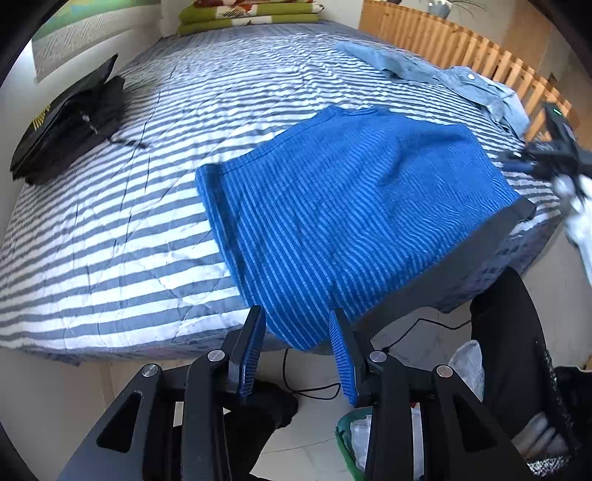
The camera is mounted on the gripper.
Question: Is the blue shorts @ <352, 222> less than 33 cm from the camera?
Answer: yes

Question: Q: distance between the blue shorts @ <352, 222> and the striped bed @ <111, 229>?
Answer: 22 cm

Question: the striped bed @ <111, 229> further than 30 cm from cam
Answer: no

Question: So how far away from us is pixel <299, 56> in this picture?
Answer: 39 cm

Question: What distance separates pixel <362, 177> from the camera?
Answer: 19 cm

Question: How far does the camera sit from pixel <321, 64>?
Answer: 36 cm

